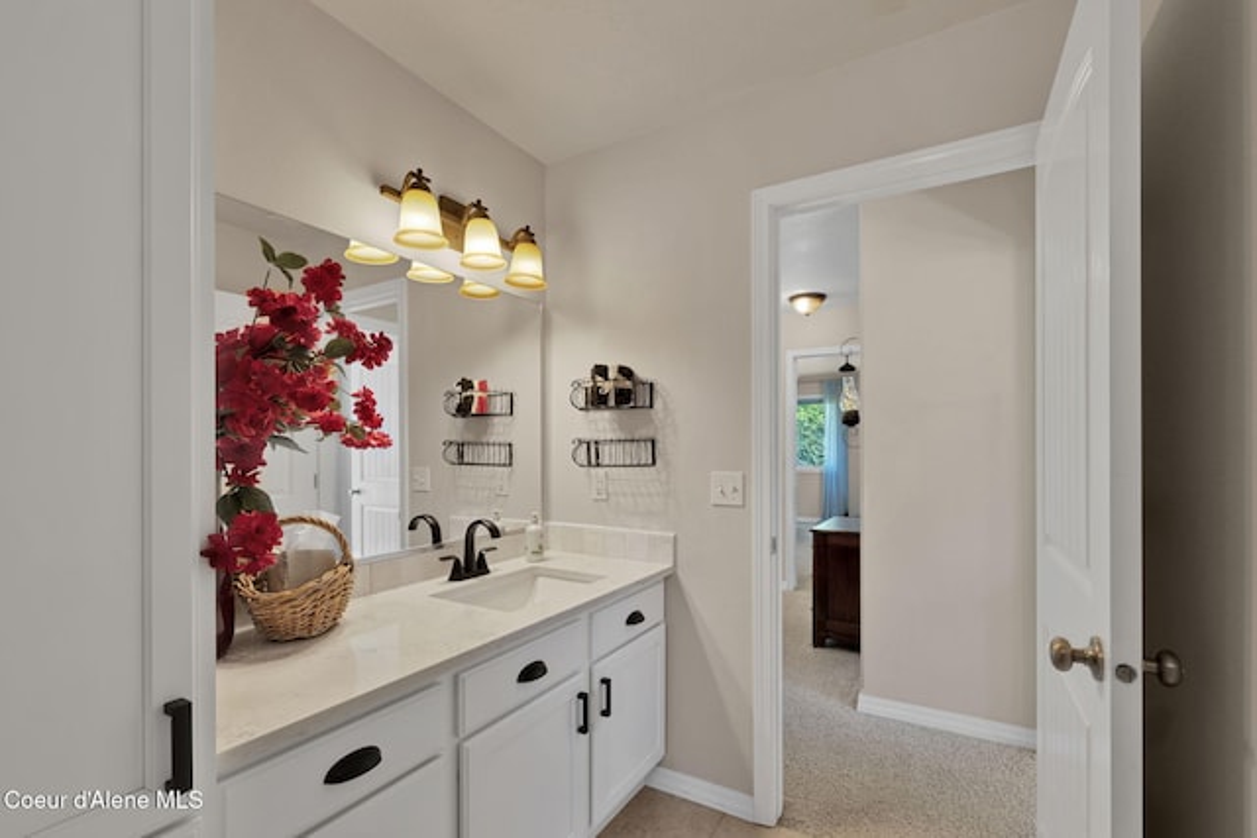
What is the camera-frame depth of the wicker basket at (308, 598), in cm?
132.7
